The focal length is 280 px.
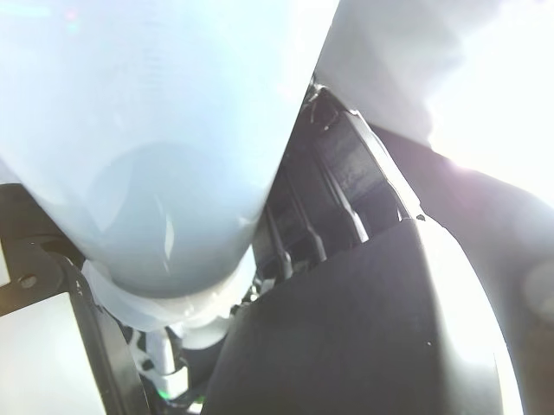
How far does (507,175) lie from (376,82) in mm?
222

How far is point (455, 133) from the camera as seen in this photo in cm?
39.1

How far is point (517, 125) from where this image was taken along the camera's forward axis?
0.345 metres

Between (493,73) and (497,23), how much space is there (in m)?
0.051

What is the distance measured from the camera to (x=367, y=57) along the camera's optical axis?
15.39 inches

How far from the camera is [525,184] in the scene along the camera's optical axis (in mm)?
380

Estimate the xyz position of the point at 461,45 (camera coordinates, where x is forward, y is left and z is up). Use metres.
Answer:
(0.322, -0.189, 0.201)

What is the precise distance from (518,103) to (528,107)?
12 mm

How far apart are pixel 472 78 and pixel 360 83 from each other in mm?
148

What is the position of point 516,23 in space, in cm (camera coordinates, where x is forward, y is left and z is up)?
(28.7, -22.8, 20.5)

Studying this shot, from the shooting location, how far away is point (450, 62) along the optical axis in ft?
1.115

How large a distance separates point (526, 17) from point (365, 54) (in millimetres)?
178

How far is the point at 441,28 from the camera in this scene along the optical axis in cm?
32.1

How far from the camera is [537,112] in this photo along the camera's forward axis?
327mm

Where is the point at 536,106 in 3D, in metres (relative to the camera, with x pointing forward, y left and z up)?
(0.324, -0.278, 0.132)

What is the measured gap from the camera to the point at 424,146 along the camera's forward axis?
428mm

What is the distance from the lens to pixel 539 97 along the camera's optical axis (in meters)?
0.317

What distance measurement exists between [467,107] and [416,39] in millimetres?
106
